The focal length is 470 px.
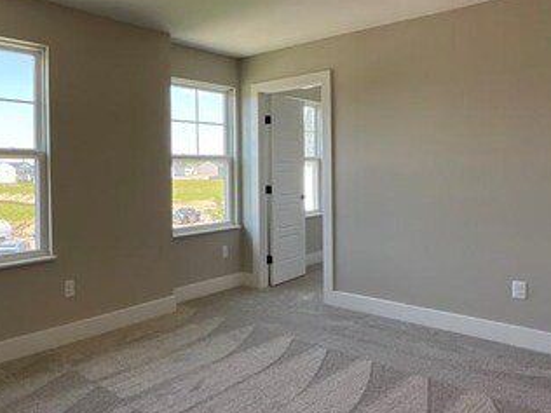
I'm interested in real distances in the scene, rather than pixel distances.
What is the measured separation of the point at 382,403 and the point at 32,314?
7.41 feet

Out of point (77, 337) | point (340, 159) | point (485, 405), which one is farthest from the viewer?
point (340, 159)

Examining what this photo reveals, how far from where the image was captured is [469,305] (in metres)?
3.91

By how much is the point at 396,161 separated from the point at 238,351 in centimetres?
204

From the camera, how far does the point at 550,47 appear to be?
11.4ft

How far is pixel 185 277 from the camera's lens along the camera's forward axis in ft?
14.8

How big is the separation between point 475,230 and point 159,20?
9.51 ft

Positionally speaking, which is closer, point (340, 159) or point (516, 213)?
point (516, 213)

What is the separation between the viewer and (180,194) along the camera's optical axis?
4485 mm

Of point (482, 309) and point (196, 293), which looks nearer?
point (482, 309)

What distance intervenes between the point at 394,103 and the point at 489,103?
68 cm

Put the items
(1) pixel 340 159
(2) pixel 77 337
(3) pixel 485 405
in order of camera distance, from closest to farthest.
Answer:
(3) pixel 485 405
(2) pixel 77 337
(1) pixel 340 159

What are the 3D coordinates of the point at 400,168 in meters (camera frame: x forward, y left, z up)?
(4.12, -0.97, 0.34)

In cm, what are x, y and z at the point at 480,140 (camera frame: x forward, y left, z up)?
(377, -144, 51)

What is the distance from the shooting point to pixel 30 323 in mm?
3013

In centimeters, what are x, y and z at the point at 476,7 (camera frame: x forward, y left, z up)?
(369, -142, 148)

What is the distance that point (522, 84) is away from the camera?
358 cm

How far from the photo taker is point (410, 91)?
4017mm

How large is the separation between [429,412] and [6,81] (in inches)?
126

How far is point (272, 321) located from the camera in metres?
3.95

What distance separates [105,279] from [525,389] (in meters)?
2.77

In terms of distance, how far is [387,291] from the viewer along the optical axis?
4.26 m

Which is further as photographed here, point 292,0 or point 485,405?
point 292,0
